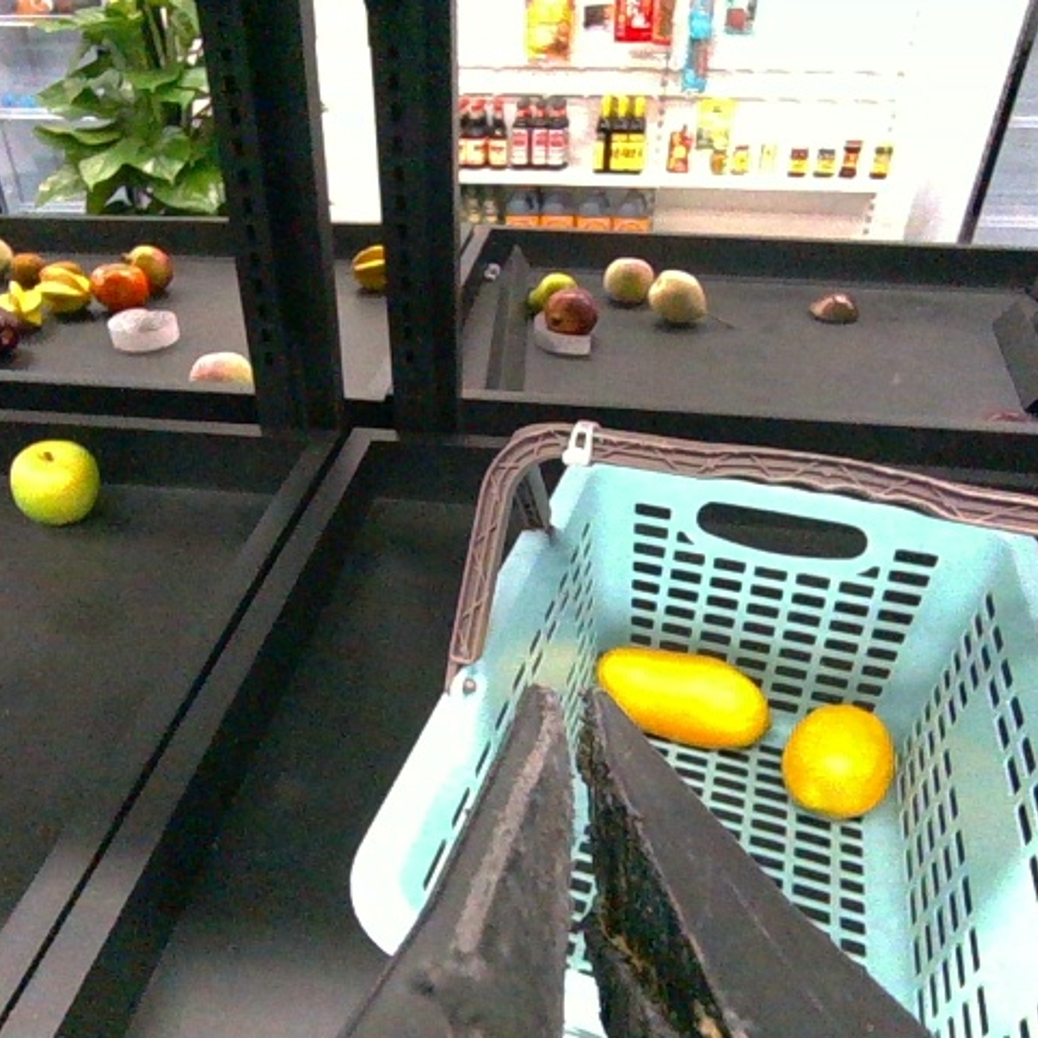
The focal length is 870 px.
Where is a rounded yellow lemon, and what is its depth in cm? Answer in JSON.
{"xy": [837, 755], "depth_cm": 54.0}
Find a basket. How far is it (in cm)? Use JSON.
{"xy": [995, 892], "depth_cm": 39.7}
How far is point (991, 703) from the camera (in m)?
0.460
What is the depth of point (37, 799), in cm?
57.6
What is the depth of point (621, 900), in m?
0.078
